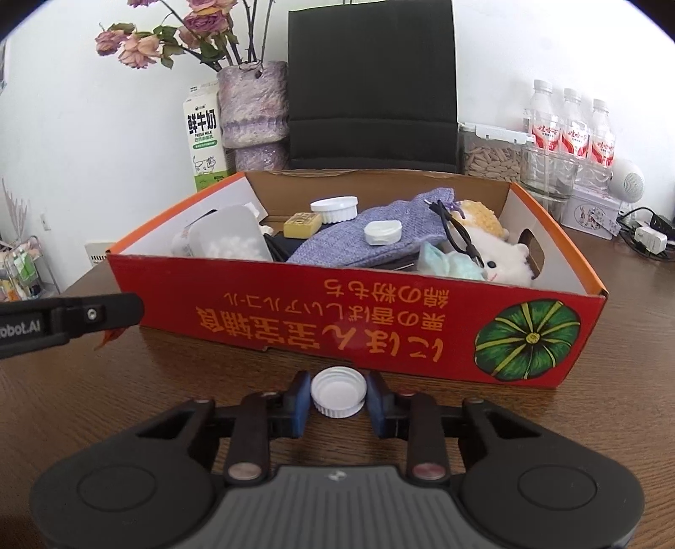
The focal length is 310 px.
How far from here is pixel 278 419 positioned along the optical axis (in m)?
0.09

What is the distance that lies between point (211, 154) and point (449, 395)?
1.861 feet

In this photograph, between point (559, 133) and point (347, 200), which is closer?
point (347, 200)

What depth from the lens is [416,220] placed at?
227 mm

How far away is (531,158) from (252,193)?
391 mm

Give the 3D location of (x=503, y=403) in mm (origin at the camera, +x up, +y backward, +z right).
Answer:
(-56, -156, 94)

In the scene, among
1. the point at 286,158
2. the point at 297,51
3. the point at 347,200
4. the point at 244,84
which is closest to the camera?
the point at 347,200

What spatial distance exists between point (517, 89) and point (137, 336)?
64.1cm

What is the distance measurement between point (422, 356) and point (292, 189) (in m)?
0.27

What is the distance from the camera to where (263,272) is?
157 mm

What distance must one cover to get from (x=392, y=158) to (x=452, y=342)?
1.177 feet

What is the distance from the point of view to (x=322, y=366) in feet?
0.62

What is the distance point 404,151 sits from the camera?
0.41 metres

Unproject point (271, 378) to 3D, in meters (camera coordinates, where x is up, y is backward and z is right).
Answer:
(-0.044, -0.184, -0.041)

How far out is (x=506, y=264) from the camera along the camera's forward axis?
197 millimetres

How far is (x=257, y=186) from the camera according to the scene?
1.208 ft

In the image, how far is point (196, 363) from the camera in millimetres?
196

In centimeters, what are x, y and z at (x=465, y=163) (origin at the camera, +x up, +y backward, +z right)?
(20.8, -40.1, 18.6)

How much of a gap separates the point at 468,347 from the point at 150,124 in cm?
84.0

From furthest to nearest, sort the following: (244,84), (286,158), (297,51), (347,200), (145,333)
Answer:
(286,158), (244,84), (297,51), (347,200), (145,333)

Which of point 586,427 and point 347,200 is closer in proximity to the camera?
point 586,427

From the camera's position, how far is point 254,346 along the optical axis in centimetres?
20.0

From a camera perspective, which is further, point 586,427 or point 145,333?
point 145,333
